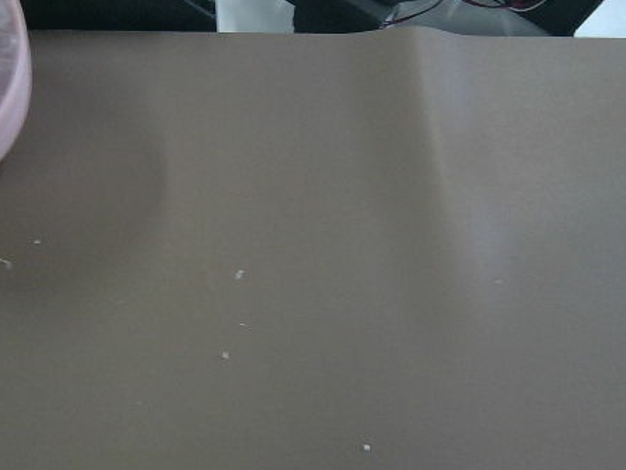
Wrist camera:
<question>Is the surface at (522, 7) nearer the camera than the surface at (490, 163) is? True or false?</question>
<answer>false</answer>
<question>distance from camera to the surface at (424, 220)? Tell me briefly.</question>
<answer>51 cm.</answer>
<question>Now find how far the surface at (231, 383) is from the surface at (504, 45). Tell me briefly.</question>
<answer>Roughly 36 cm.</answer>
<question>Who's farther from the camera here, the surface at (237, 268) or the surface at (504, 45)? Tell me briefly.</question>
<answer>The surface at (504, 45) is more distant.</answer>
